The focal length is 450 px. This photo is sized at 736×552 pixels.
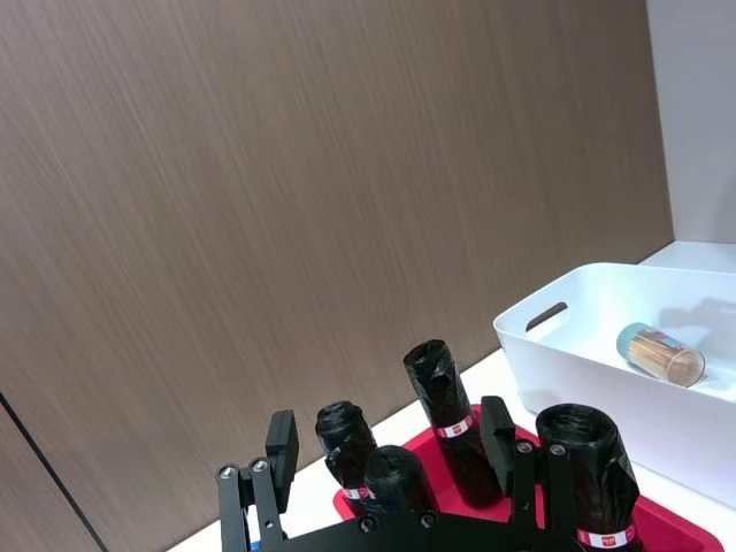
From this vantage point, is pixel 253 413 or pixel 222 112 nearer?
pixel 222 112

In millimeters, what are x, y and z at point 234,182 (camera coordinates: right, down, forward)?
(-149, -96, 494)

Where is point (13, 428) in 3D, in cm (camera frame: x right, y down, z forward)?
(-34.3, 15.2, 43.1)

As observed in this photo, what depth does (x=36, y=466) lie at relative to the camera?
0.443 metres

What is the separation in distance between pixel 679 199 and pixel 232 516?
34.82 inches

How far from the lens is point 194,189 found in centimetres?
47.8

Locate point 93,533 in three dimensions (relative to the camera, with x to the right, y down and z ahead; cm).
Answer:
(-29.2, 27.7, 47.3)

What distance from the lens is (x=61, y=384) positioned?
444 millimetres

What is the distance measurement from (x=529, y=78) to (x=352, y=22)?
27.2cm

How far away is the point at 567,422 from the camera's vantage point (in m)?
0.282

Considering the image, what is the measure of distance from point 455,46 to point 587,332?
412 mm

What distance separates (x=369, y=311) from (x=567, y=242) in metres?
0.353

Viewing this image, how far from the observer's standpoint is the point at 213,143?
0.480 metres

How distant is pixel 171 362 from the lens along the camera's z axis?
48.8 cm

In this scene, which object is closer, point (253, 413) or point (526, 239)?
point (253, 413)

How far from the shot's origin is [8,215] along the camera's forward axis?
1.350 ft

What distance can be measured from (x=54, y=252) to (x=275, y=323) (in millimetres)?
231

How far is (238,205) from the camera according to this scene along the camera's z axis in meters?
0.499

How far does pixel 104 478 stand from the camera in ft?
1.544

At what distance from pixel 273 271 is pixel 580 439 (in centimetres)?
36.4

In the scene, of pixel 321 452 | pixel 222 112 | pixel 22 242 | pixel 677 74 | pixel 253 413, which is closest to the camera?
pixel 22 242

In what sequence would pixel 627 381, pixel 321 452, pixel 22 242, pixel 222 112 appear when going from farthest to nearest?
1. pixel 321 452
2. pixel 222 112
3. pixel 22 242
4. pixel 627 381

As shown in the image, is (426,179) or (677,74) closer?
(426,179)
